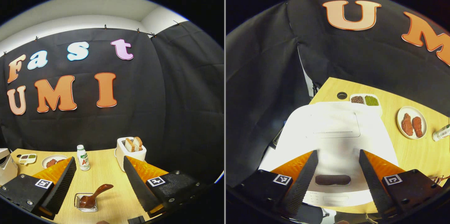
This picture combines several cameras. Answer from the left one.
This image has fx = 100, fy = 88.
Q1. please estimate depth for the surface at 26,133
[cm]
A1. 66.4

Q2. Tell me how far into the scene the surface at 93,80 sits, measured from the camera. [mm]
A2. 716

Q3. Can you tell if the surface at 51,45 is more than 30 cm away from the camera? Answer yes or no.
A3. Yes.

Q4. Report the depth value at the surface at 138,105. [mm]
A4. 801

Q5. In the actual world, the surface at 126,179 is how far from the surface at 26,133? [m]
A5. 0.936

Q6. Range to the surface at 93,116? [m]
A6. 0.753

